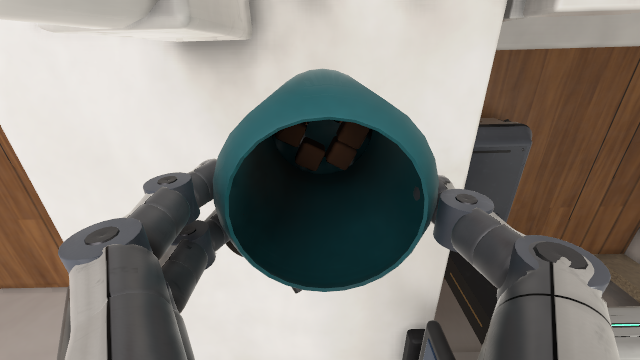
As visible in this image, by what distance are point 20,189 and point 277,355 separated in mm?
1629

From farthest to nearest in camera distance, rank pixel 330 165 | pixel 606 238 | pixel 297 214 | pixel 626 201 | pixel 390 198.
pixel 606 238, pixel 626 201, pixel 330 165, pixel 297 214, pixel 390 198

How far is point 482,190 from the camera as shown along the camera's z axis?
3.589 feet

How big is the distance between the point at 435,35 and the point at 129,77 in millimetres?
462

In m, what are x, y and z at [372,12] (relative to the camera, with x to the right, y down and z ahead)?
(0.073, -0.234, 0.377)

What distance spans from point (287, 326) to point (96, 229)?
0.681 metres

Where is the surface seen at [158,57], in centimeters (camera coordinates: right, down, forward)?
(-24.0, -18.2, 40.1)

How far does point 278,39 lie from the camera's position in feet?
1.282

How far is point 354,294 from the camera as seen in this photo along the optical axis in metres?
0.612

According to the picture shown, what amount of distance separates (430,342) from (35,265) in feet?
7.195

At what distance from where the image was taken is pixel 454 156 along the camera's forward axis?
46.9 centimetres

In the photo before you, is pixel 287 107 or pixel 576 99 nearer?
pixel 287 107

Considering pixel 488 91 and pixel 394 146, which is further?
pixel 488 91

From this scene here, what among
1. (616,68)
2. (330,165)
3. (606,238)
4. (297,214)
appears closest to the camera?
(297,214)

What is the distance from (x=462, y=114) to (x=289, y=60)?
0.947 ft

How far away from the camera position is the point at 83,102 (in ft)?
1.406

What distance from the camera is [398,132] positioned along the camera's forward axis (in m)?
0.088

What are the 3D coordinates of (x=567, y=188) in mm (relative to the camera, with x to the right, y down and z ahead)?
(1271, 44, 1384)

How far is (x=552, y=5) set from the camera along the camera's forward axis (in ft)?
1.163

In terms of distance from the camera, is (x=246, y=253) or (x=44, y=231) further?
(x=44, y=231)

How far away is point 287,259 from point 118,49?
44.8 centimetres

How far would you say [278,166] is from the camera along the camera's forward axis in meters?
0.211

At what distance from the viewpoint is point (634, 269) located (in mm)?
1449
